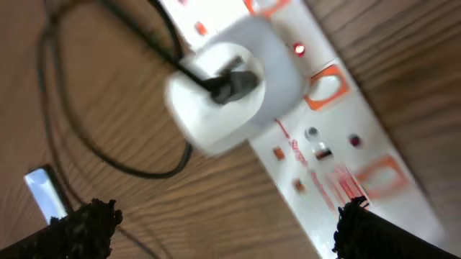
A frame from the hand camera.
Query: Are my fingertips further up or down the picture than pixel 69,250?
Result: up
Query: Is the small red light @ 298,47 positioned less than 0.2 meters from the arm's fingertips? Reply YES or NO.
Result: YES
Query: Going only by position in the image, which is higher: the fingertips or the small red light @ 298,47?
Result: the small red light @ 298,47
